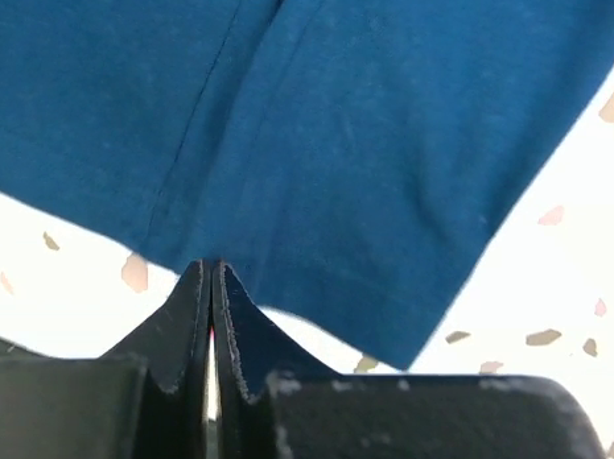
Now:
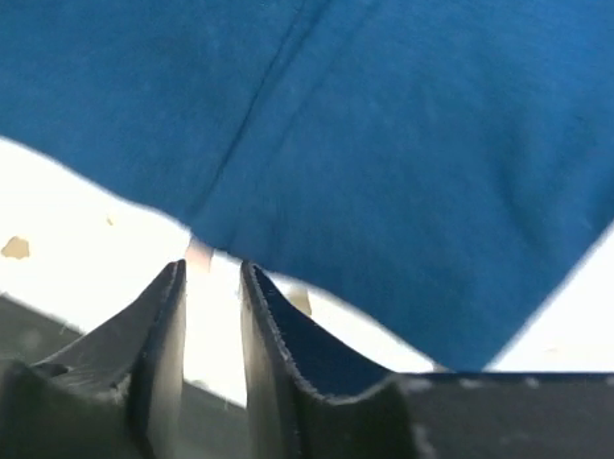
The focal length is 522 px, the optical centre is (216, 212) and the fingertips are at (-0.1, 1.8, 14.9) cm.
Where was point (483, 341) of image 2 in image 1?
[410, 331]
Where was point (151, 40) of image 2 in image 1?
[91, 77]
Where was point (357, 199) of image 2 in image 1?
[291, 213]
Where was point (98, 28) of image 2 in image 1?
[42, 69]
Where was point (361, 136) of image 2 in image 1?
[291, 156]
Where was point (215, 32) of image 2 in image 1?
[148, 68]
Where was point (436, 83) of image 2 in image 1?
[351, 106]
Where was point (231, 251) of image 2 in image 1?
[174, 265]
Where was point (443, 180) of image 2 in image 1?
[363, 190]
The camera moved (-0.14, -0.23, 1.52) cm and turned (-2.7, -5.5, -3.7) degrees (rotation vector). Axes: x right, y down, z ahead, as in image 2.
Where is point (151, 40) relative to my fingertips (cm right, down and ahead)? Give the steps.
In image 1: (91, 77)
Lens distortion: small
Corrected for the turn = (91, 77) rotated by (2.7, 5.5, 3.7) degrees = (151, 47)
Disparity in y = 47 - 40 = 7 px, too small to triangulate
Depth ≈ 16.1 cm
Right of the camera = (x - centre x) · depth / focal length = (151 - 216) · 16.1 / 522 = -2.0 cm
Down from the camera = (y - centre y) · depth / focal length = (40 - 212) · 16.1 / 522 = -5.3 cm
Offset = (right, down, depth) - fingertips = (-2.0, -5.3, 16.1) - (-0.1, 1.8, 14.9) = (-1.9, -7.1, 1.2) cm
Would closing now pinch that exact spot? no
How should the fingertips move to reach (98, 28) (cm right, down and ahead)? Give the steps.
In image 1: (42, 69)
Lens distortion: small
Corrected for the turn = (42, 69) rotated by (2.7, 5.5, 3.7) degrees = (104, 37)
Disparity in y = 37 - 28 = 9 px, too small to triangulate
Depth ≈ 16.3 cm
Right of the camera = (x - centre x) · depth / focal length = (98 - 216) · 16.3 / 522 = -3.7 cm
Down from the camera = (y - centre y) · depth / focal length = (28 - 212) · 16.3 / 522 = -5.7 cm
Offset = (right, down, depth) - fingertips = (-3.7, -5.7, 16.3) - (-0.1, 1.8, 14.9) = (-3.6, -7.5, 1.4) cm
Would closing now pinch that exact spot? no
